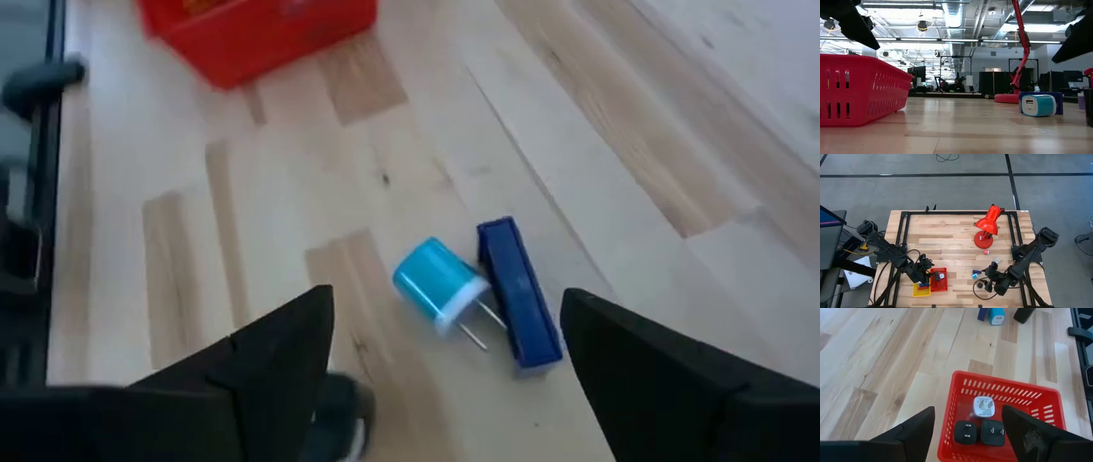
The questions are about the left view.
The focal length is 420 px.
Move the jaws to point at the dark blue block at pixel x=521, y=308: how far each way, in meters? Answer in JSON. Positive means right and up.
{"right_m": 0.032, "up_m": -0.029}
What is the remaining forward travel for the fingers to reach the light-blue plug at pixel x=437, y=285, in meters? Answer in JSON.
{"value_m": 0.060}
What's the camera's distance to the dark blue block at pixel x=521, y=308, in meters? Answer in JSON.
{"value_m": 0.162}
